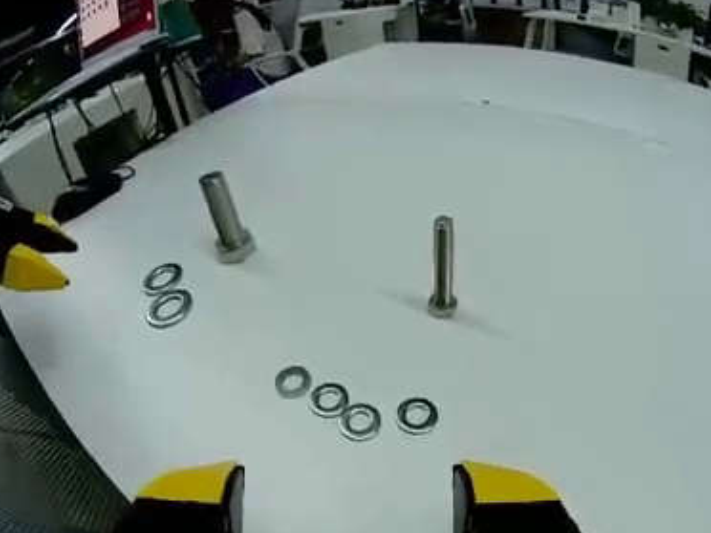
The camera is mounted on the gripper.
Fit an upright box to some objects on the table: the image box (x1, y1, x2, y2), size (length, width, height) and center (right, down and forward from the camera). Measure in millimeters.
1. metal bolt: [428, 216, 457, 317], [14, 7, 60], [48, 3, 214] mm

